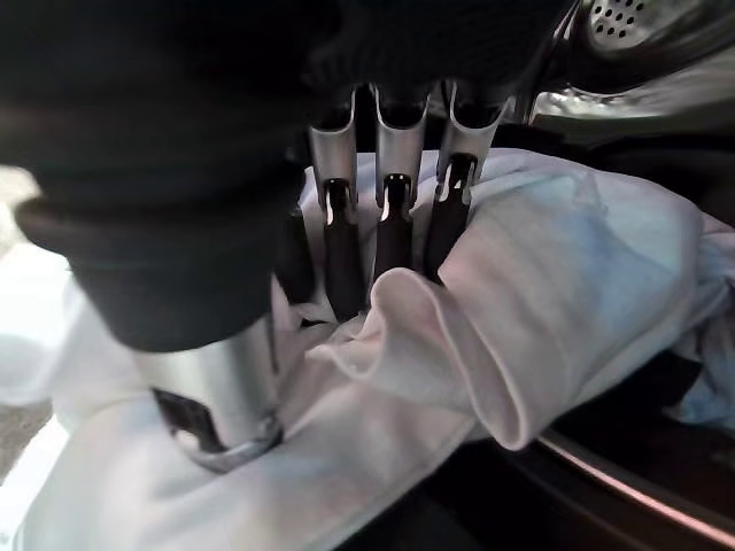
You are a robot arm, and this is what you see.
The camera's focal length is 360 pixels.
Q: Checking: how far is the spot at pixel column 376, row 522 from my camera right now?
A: 7.8 centimeters
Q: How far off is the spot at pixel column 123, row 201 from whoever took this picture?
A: 4.8 centimeters
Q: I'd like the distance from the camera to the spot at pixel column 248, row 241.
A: 5.7 centimeters
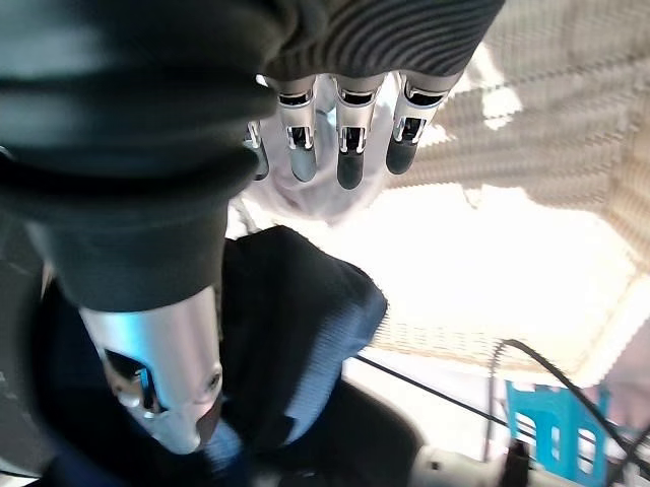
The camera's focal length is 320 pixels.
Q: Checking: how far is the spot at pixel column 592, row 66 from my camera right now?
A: 19.8 centimeters
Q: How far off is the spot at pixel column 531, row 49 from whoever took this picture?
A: 20.2 centimeters
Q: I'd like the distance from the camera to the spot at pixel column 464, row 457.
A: 19.5 centimeters
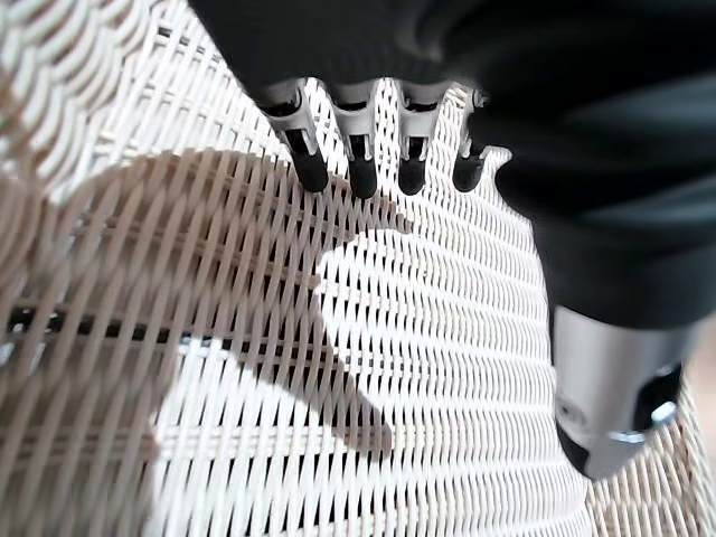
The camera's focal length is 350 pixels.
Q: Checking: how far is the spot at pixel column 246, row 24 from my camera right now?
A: 6.4 centimeters
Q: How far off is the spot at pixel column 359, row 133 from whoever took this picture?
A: 12.1 centimeters
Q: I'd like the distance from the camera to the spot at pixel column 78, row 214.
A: 9.0 centimeters
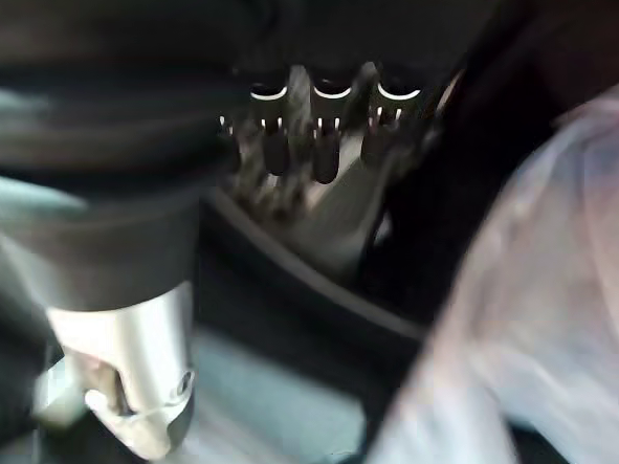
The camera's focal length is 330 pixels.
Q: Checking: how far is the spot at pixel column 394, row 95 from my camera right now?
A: 11.5 centimeters
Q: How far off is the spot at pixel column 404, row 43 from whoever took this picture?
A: 6.8 centimeters
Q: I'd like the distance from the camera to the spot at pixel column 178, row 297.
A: 7.0 centimeters
